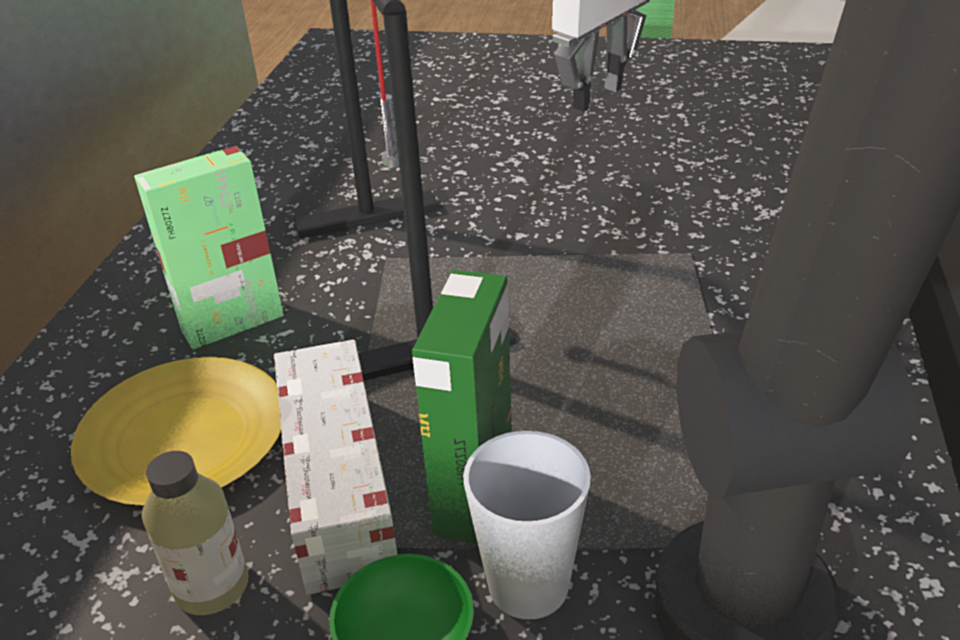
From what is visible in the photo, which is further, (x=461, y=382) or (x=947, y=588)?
(x=947, y=588)

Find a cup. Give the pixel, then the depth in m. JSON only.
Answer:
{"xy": [527, 493], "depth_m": 0.645}

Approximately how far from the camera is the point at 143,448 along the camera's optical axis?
77.5 centimetres

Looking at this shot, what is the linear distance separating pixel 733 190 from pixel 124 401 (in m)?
0.692

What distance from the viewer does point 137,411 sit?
2.646 ft

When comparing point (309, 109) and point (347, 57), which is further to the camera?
point (309, 109)

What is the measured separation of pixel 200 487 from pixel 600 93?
2.894 feet

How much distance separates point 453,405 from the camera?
1.975 ft

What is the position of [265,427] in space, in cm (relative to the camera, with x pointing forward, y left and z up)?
(77.5, 17.9, -8.9)

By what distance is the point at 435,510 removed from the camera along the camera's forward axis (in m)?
0.672

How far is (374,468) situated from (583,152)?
62.7 centimetres

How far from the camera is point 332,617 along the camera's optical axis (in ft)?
2.004

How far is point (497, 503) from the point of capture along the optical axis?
0.640 metres

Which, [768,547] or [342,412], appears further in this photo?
[342,412]

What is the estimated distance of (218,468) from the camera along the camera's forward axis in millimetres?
749

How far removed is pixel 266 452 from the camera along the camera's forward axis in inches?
29.33

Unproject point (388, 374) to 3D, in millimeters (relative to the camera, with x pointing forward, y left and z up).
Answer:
(835, 82, -49)

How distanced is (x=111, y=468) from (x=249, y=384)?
0.132 meters
